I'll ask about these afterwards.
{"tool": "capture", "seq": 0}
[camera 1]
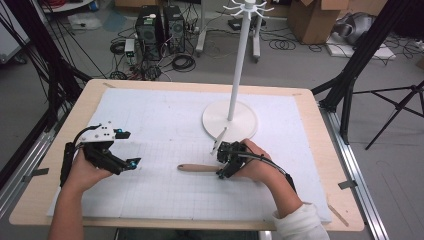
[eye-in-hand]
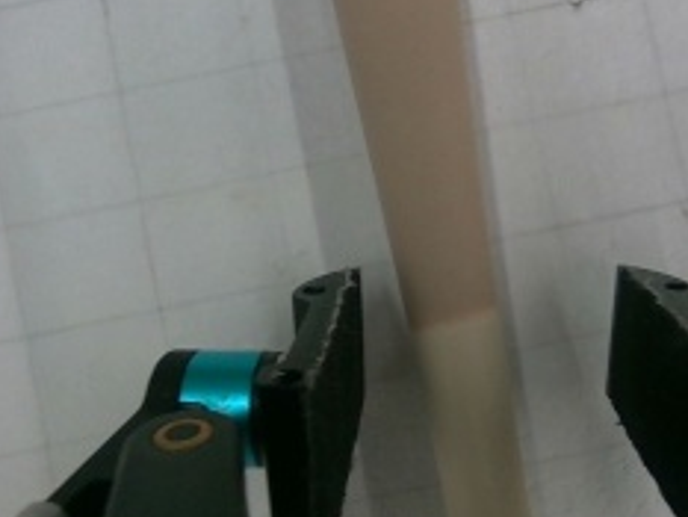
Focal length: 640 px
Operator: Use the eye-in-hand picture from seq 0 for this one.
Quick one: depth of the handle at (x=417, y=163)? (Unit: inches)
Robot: 3.8 in.
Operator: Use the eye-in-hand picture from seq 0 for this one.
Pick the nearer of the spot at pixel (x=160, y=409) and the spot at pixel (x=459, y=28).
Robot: The spot at pixel (x=160, y=409).
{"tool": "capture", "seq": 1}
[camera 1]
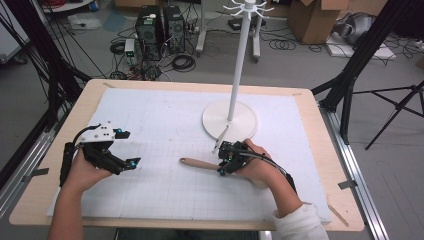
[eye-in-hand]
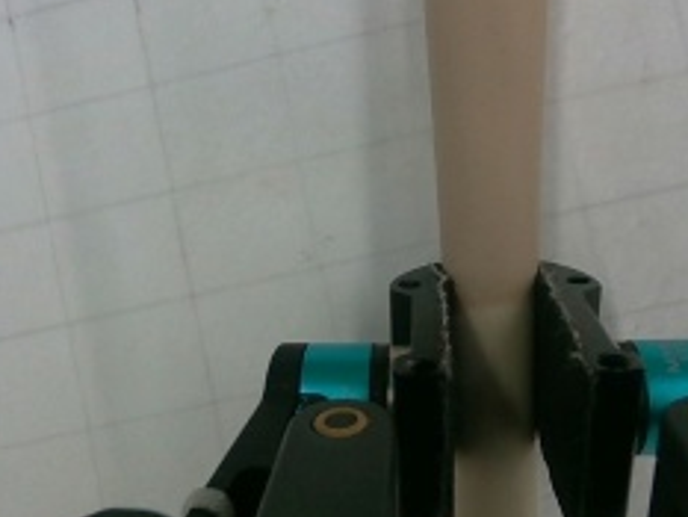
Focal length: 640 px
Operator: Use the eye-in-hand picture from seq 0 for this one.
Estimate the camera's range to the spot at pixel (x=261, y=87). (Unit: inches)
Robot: 4.6 in.
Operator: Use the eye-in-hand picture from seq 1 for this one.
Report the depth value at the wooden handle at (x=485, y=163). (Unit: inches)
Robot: 3.3 in.
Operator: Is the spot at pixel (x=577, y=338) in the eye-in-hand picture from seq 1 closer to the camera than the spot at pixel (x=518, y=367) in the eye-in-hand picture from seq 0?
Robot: Yep.
